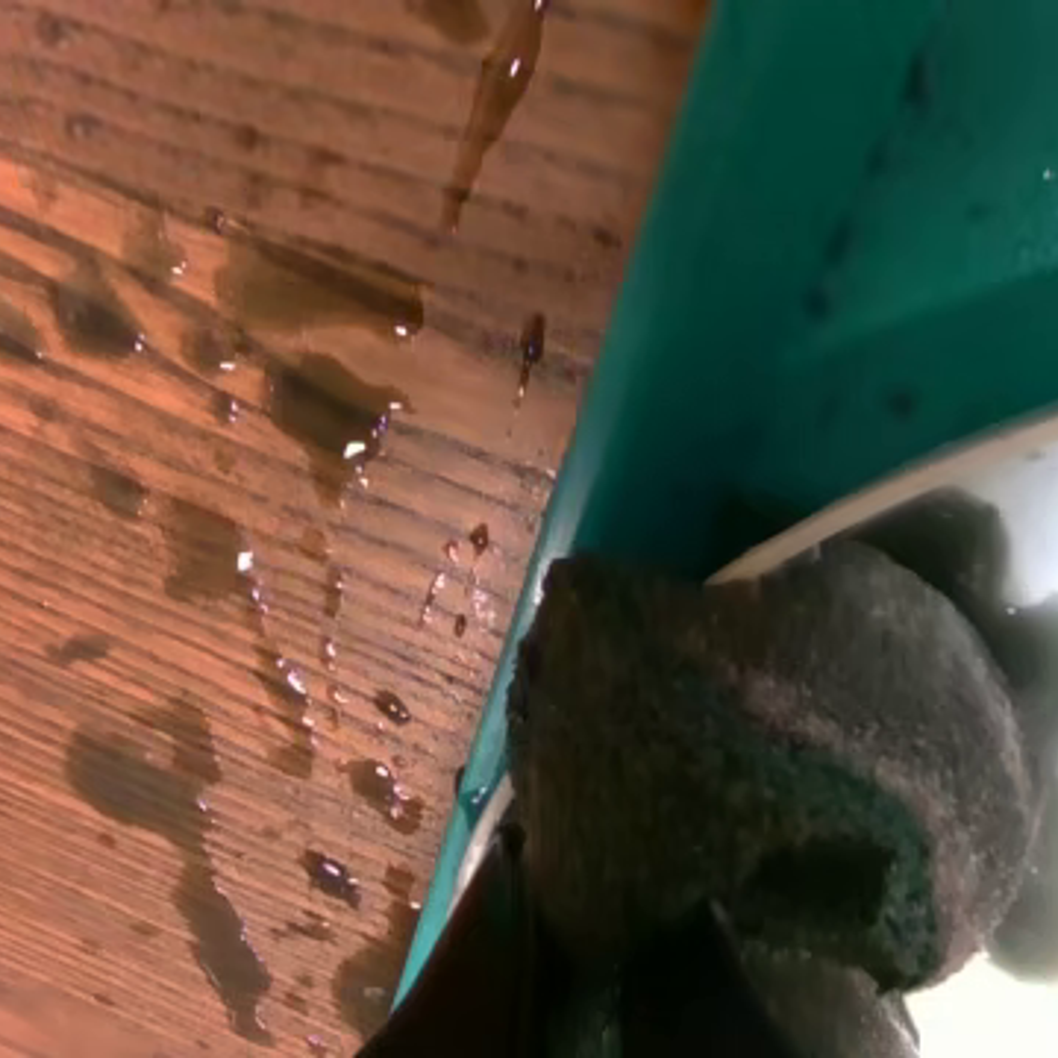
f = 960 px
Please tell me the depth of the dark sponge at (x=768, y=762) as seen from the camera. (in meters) Around 0.073 meters.
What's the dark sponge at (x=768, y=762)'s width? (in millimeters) Somewhere near 29 millimeters.
